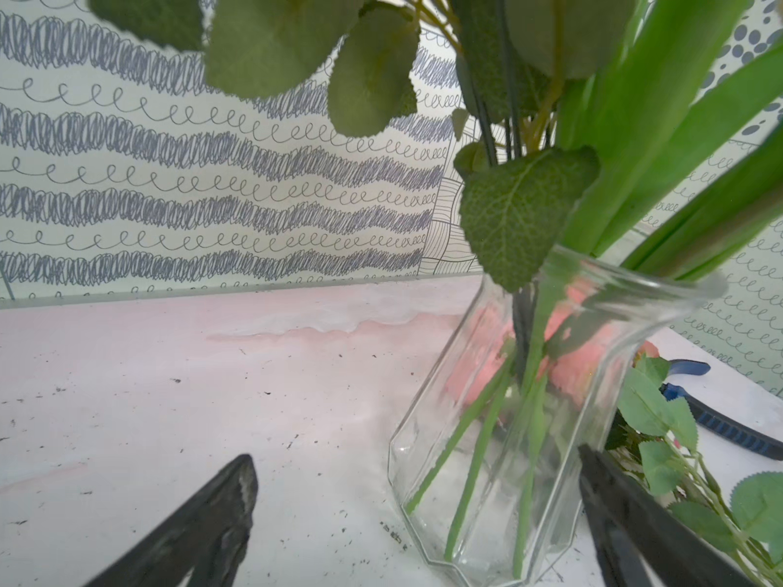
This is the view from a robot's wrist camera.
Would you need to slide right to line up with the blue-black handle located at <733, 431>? Yep.
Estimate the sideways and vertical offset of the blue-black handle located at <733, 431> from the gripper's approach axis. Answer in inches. 12.1 inches right / 6.9 inches down.
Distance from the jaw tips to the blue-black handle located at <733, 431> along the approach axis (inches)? 6.4 inches.
